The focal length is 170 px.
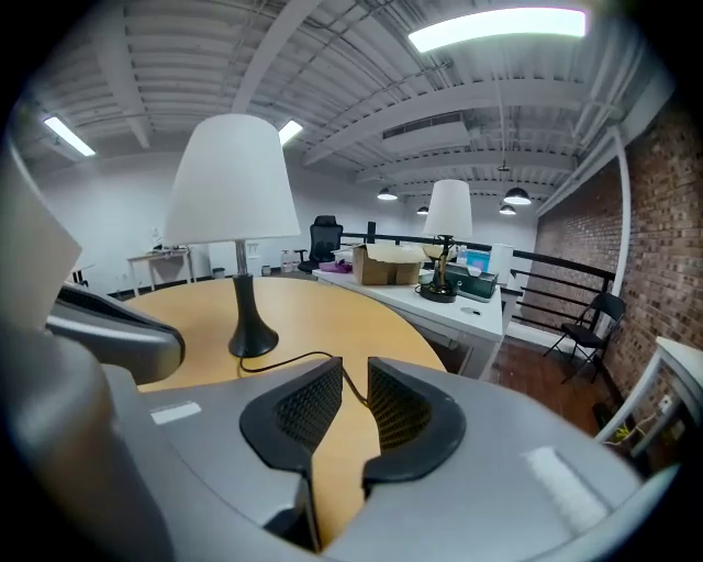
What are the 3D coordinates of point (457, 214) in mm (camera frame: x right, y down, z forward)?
(301, -180, 416)

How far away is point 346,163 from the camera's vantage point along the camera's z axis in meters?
4.083

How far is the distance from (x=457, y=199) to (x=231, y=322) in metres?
0.692

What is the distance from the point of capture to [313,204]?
4184 mm

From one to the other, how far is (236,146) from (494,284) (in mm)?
807

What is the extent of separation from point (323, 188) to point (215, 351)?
4.790m

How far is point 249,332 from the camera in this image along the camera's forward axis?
25.5 centimetres

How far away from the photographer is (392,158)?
363.6 centimetres

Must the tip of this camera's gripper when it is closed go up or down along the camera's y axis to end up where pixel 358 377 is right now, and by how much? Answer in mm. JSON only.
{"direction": "down", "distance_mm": 101}

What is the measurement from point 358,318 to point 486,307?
420mm

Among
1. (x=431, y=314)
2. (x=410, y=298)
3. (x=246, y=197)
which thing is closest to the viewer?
(x=246, y=197)

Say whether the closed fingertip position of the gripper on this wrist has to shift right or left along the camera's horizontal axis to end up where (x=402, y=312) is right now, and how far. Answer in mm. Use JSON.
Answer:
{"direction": "right", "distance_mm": 165}

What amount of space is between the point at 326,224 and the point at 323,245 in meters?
0.319

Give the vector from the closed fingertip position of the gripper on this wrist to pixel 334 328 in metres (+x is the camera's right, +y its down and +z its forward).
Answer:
(-0.035, 0.064, 0.254)

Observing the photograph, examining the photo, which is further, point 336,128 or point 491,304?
point 336,128

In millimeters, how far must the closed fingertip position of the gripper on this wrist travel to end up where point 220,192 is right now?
202

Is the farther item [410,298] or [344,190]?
[344,190]

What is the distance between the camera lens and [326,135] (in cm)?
273.5

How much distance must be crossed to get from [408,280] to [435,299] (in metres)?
0.172

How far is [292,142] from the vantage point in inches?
115.44

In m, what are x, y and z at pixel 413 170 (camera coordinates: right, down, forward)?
(1.498, -2.637, 3.569)

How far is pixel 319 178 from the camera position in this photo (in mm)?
4060

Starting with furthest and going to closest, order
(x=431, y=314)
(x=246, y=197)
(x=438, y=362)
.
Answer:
(x=431, y=314)
(x=438, y=362)
(x=246, y=197)

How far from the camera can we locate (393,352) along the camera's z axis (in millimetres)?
286

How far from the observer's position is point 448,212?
0.426m

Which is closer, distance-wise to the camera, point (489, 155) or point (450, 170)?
point (489, 155)

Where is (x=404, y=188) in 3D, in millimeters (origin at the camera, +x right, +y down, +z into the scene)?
(1755, -3015, 5112)
